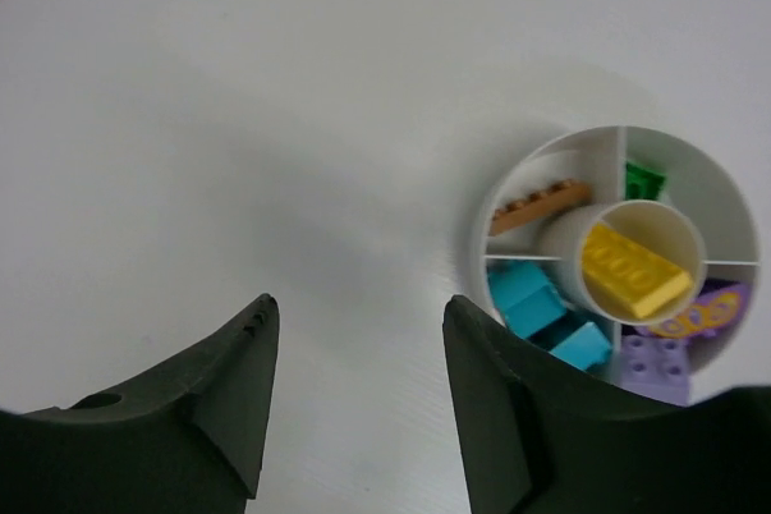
[request] Would the yellow brick near (630, 274) sit on the left once the photo is rotated through 180 degrees?
[reply] Yes
[request] Should the gripper head left in the camera's view if it wants to get sideways closer to the purple square brick near (652, 363)?
[reply] No
[request] Would moving the gripper right in the camera's view bring it closer to the yellow brick near (630, 274)?
[reply] Yes
